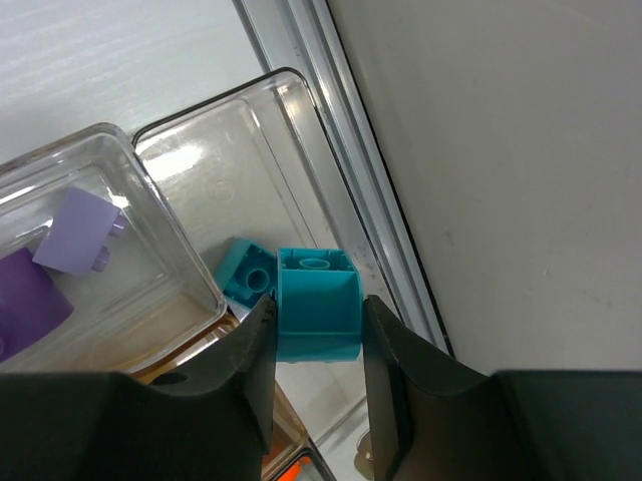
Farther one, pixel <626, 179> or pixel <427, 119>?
Out of pixel <626, 179> and pixel <427, 119>, the one further from the camera is pixel <427, 119>.
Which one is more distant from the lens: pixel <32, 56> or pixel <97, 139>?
Comparing pixel <32, 56> with pixel <97, 139>, the object at greater depth is pixel <32, 56>.
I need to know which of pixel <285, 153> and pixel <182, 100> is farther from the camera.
Looking at pixel <285, 153> and pixel <182, 100>, the one further back is pixel <285, 153>.
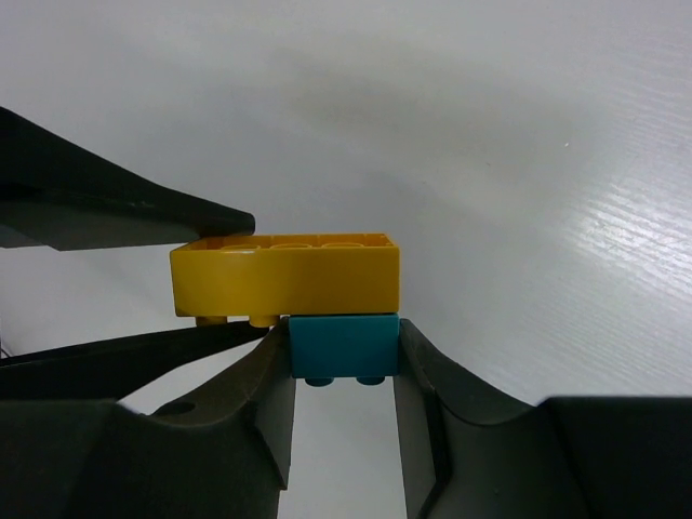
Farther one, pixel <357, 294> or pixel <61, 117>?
Out of pixel <357, 294> and pixel <61, 117>, the one further from the camera is pixel <61, 117>.
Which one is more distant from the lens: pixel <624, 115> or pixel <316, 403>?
Comparing pixel <624, 115> with pixel <316, 403>, the object at greater depth is pixel <316, 403>.
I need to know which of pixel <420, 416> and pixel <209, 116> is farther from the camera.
Looking at pixel <420, 416> and pixel <209, 116>, the one further back is pixel <209, 116>.
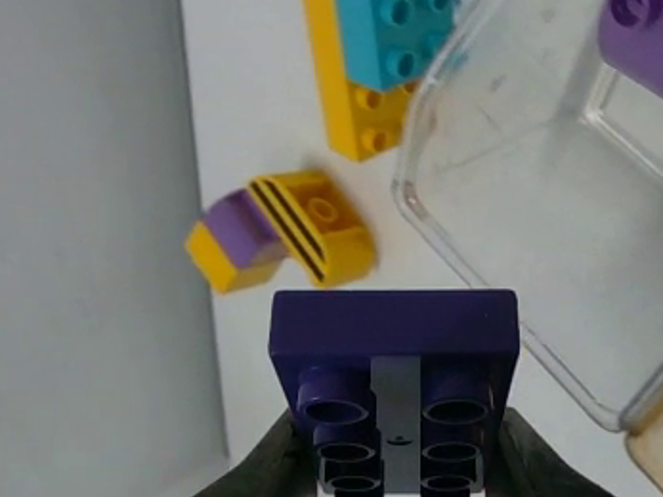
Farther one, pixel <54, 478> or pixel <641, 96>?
Out of pixel <54, 478> and pixel <641, 96>, the one further from the camera is pixel <54, 478>.
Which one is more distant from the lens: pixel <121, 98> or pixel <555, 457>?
Comparing pixel <121, 98> with pixel <555, 457>, the object at greater depth is pixel <121, 98>.
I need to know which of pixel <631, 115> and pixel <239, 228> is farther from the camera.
Looking at pixel <631, 115> and pixel <239, 228>, the one further back is pixel <239, 228>.
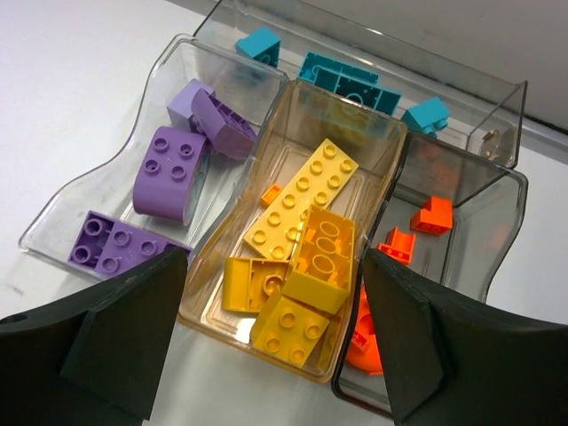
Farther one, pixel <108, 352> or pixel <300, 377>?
Out of pixel <108, 352> and pixel <300, 377>, the one further from the camera is pixel <300, 377>.
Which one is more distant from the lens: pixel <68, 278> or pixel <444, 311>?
Comparing pixel <68, 278> with pixel <444, 311>, the object at greater depth is pixel <68, 278>.
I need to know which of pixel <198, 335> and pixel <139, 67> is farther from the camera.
Looking at pixel <198, 335> and pixel <139, 67>, the one further back is pixel <139, 67>.
